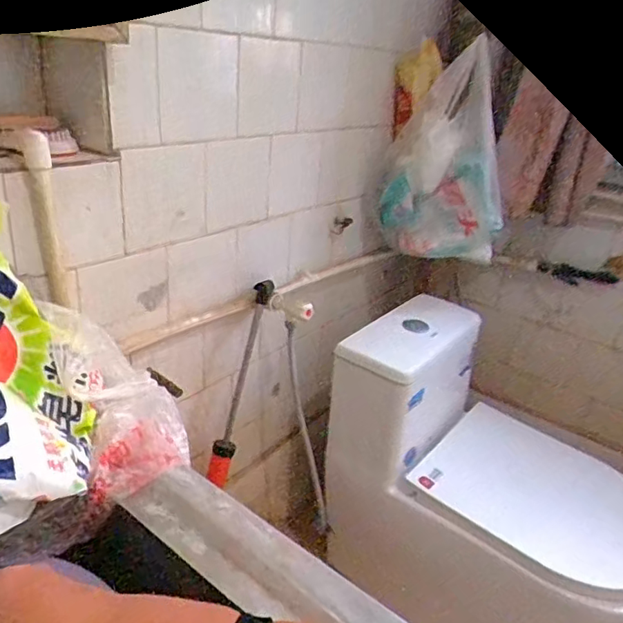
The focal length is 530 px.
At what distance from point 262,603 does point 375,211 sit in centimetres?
82.8

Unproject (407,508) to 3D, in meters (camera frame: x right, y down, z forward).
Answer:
(0.193, 0.393, 1.066)

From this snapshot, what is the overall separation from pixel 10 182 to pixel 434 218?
2.474 ft

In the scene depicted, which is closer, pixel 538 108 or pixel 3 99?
pixel 3 99

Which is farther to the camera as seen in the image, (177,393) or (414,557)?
(414,557)

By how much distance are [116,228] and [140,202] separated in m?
0.051

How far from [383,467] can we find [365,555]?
0.992ft

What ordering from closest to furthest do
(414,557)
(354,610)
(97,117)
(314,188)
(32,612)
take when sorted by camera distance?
1. (32,612)
2. (354,610)
3. (97,117)
4. (314,188)
5. (414,557)

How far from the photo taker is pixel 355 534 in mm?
1208

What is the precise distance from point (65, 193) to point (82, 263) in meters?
0.099

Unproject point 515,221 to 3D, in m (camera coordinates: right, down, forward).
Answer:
(0.462, -0.204, 1.206)

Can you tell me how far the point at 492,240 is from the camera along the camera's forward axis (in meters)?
1.100

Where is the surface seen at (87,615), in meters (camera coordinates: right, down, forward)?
(-0.140, 0.191, 0.333)

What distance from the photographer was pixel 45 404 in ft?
1.841

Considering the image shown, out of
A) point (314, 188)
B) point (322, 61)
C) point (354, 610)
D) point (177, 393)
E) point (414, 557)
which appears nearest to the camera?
point (354, 610)

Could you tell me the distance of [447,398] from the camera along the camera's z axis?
132.2cm

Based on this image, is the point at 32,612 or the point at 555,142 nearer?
the point at 32,612

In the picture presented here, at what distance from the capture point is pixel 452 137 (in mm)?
931

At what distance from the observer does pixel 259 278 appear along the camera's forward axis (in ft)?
3.245

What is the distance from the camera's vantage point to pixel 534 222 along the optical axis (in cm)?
110.2

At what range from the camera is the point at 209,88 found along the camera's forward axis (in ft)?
2.491

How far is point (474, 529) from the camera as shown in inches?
39.27

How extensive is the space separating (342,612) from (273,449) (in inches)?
34.28
